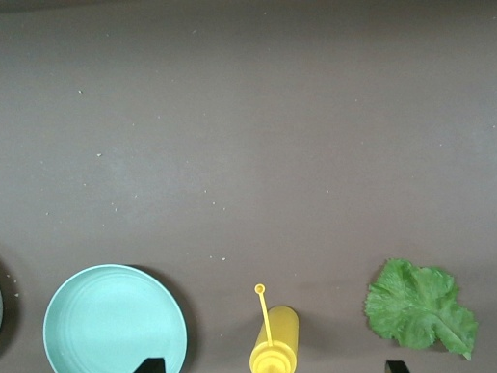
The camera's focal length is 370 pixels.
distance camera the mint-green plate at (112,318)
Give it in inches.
About 20.5 in.
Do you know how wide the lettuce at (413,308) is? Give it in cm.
About 14.7 cm.
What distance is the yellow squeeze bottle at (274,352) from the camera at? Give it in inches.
About 14.4 in.
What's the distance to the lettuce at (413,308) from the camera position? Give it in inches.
About 19.5 in.
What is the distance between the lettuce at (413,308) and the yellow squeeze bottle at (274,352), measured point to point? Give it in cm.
About 21.8 cm.
